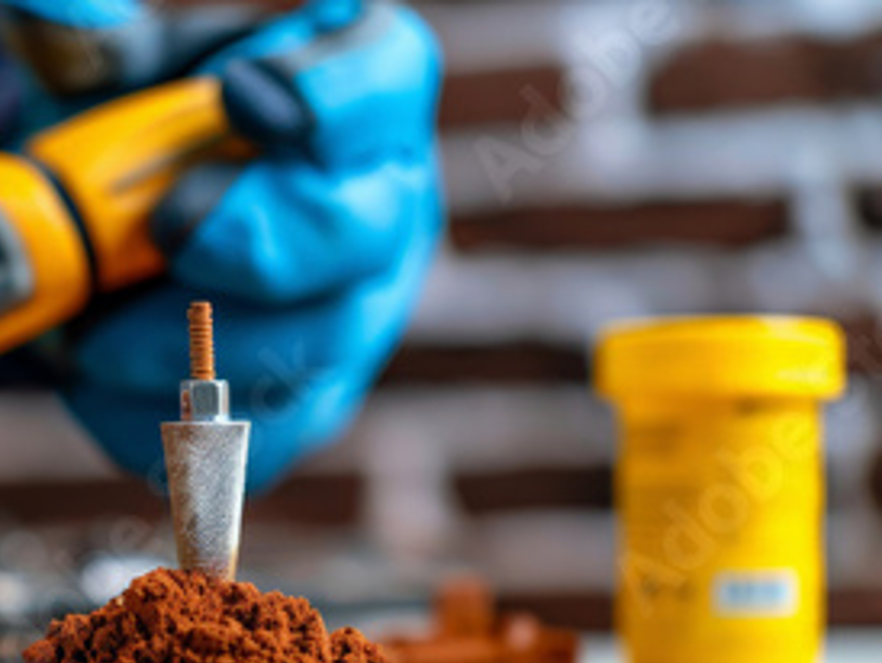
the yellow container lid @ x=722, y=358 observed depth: 22 inches
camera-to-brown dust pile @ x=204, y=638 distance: 17 inches
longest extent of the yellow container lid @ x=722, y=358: 3 inches
